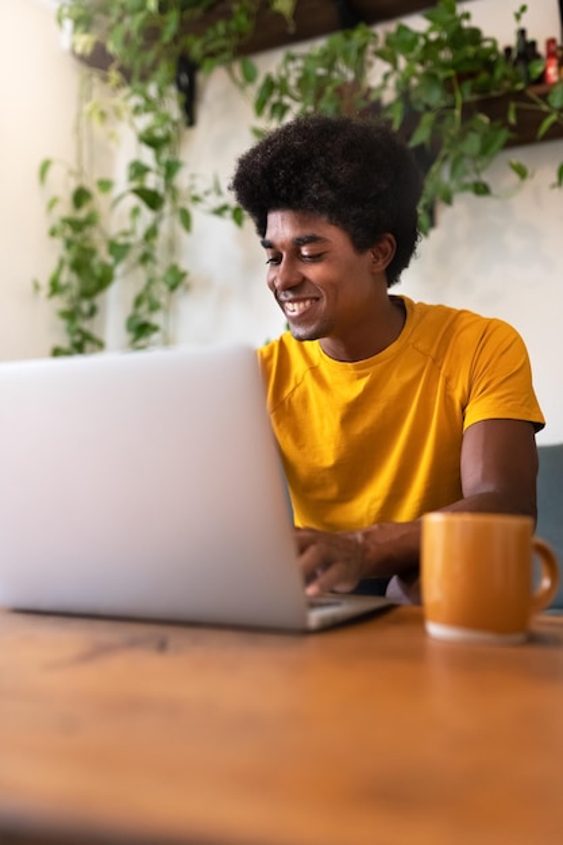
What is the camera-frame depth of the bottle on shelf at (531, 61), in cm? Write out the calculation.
Edge pixels: (531, 39), (535, 83)
Physical span across the view ≈ 11.0 cm
Span in the image = √((535 − 531)² + (83 − 39)²) = 44 px
Focal length ≈ 900 px
Distance = focal length × physical span ÷ span in the image = 900 × 11.0 ÷ 44 = 225.0 cm
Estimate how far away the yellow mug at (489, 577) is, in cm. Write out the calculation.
Edge pixels: (420, 580), (558, 580)
Physical span across the view ≈ 10.3 cm
Span in the image = 558 − 420 = 138 px
Distance = focal length × physical span ÷ span in the image = 900 × 10.3 ÷ 138 = 67.2 cm
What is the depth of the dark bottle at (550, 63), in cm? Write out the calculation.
Edge pixels: (550, 37), (552, 84)
Physical span across the view ≈ 11.5 cm
Span in the image = √((552 − 550)² + (84 − 37)²) = 47 px
Distance = focal length × physical span ÷ span in the image = 900 × 11.5 ÷ 47 = 220.2 cm
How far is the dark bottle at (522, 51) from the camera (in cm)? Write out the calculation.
Edge pixels: (520, 27), (526, 82)
Physical span across the view ≈ 13.8 cm
Span in the image = √((526 − 520)² + (82 − 27)²) = 55 px
Distance = focal length × physical span ÷ span in the image = 900 × 13.8 ÷ 55 = 225.8 cm
